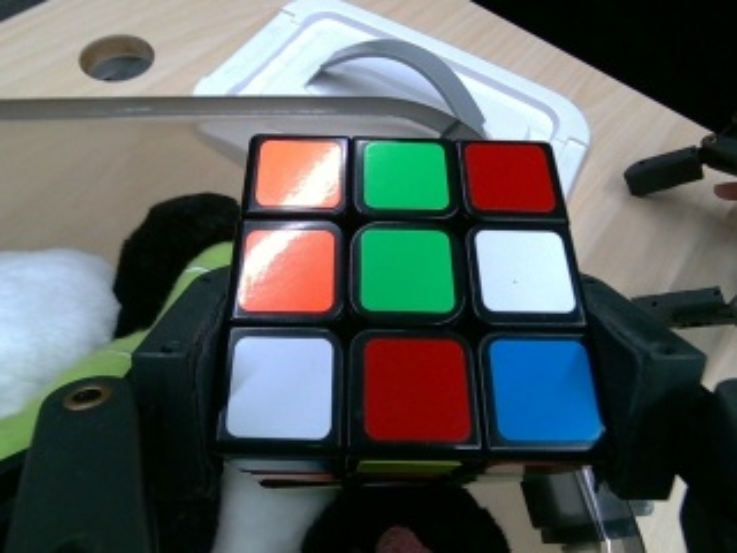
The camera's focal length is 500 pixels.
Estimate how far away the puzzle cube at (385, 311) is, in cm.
8.5
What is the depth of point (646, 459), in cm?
7.2
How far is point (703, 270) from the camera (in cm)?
30.3
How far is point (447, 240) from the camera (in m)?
0.09
